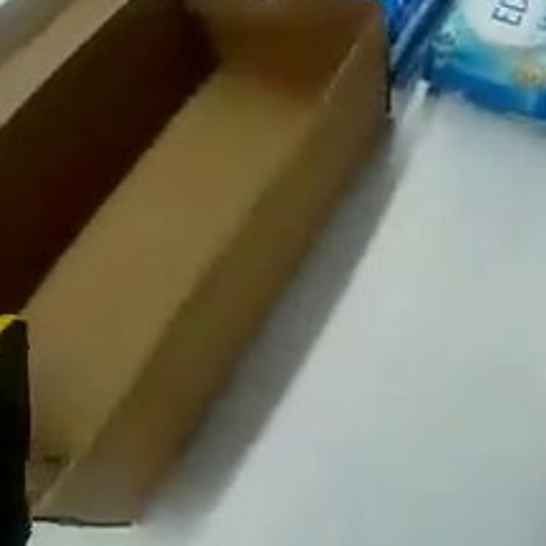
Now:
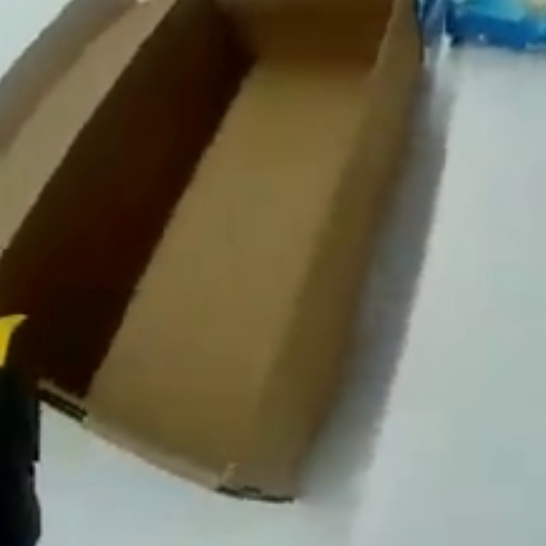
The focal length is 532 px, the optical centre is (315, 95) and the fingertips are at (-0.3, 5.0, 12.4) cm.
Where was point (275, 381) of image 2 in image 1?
[125, 408]
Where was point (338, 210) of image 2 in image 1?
[239, 243]
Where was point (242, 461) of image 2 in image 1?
[68, 483]
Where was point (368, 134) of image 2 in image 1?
[293, 176]
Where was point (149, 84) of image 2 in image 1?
[98, 71]
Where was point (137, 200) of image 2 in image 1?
[72, 182]
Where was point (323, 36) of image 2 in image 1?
[284, 57]
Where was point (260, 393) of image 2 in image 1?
[109, 414]
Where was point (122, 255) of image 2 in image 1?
[50, 235]
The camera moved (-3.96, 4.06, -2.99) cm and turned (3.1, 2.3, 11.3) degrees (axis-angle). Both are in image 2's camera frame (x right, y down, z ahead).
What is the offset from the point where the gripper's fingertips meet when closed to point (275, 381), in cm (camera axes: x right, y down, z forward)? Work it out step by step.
Same point in image 1: (125, 408)
Lens distortion: too large to triangulate
Depth ≈ 17.2 cm
Right of the camera ≈ -1.5 cm
Down from the camera ≈ 10.3 cm
From the fingertips = (right, down, depth) - fingertips = (-1.5, 10.3, 17.2) - (-0.3, 5.0, 12.4) = (-1.2, 5.3, 4.8) cm
Between the fingers? no
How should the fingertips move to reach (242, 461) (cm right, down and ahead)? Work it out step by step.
Same point in image 1: (68, 483)
Lens distortion: too large to triangulate
Depth ≈ 14.9 cm
Right of the camera ≈ -2.5 cm
Down from the camera ≈ 12.5 cm
From the fingertips = (right, down, depth) - fingertips = (-2.5, 12.5, 14.9) - (-0.3, 5.0, 12.4) = (-2.2, 7.5, 2.5) cm
Between the fingers? no
